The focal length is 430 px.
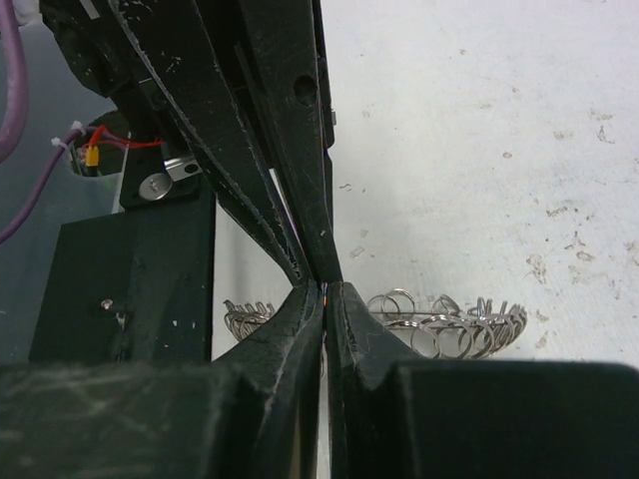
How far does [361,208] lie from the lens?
0.335 meters

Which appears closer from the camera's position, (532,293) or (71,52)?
(532,293)

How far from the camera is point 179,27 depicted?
0.121 metres

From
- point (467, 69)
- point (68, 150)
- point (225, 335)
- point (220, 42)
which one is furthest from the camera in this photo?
point (68, 150)

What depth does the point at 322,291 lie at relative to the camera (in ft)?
0.485

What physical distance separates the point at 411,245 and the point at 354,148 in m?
0.108

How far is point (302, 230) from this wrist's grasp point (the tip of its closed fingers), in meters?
0.023

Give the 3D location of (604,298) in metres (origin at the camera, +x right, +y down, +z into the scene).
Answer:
(0.180, 0.037, 0.266)

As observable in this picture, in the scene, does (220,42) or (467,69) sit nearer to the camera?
(220,42)

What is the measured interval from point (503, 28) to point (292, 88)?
379 millimetres

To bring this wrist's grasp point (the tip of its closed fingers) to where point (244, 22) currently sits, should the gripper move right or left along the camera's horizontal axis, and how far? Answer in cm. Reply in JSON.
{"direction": "left", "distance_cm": 2.4}

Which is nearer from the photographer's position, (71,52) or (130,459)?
(130,459)

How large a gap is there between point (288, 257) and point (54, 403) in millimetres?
119

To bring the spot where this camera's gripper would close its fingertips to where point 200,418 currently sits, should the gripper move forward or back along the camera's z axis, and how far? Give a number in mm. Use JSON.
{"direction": "back", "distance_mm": 115}

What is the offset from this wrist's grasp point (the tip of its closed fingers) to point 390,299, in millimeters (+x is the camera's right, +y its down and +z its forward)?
(46, 22, 140)

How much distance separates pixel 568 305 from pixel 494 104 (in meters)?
0.189

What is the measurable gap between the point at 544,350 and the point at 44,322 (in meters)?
0.350

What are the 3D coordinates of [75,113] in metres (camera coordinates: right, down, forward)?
(-0.257, -0.133, 0.461)

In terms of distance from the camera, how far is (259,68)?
0.433 ft

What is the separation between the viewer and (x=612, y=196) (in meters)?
0.302

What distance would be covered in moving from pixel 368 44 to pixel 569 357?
346 millimetres

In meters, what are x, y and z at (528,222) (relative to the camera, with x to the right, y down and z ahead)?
(0.149, -0.012, 0.303)

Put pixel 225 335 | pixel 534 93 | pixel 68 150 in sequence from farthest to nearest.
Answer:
1. pixel 68 150
2. pixel 534 93
3. pixel 225 335

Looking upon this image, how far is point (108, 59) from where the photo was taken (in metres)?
0.313

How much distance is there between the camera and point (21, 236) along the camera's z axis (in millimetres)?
383

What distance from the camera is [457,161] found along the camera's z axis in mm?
344

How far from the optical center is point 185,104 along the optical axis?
0.434ft
